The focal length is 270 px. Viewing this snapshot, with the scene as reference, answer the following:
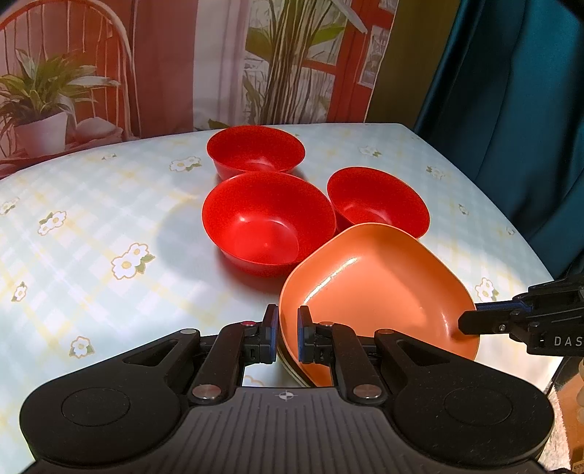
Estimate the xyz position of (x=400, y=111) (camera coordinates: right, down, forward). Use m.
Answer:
(0.318, -0.375, 0.648)

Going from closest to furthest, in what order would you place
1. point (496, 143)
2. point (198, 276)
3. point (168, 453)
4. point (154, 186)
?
1. point (168, 453)
2. point (198, 276)
3. point (154, 186)
4. point (496, 143)

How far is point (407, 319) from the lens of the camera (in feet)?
0.674

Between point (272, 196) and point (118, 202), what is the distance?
0.638 feet

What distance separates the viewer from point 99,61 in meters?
0.312

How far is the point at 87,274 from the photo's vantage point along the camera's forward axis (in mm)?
220

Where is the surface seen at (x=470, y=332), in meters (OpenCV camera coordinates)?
(0.151, 0.071, 0.179)

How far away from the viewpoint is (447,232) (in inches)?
13.51

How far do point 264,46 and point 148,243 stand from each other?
0.414 meters

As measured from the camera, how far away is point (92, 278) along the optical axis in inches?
8.63

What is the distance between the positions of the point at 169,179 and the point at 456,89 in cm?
68.2

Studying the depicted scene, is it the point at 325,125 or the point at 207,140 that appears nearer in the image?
the point at 207,140

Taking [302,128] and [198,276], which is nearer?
[198,276]

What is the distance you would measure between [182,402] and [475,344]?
222 millimetres

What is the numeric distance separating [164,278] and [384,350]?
0.700 ft

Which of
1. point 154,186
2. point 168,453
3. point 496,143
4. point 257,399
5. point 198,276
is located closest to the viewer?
point 168,453

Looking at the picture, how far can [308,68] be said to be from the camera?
465 millimetres

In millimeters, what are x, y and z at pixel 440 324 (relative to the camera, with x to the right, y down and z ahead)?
(133, 68, 203)

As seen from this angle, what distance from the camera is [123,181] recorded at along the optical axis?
12.47 inches

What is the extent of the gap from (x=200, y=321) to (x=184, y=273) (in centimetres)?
5.3

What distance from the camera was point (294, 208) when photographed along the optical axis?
282 millimetres

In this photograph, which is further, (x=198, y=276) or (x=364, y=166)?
(x=364, y=166)

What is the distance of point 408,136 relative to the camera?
0.556 meters
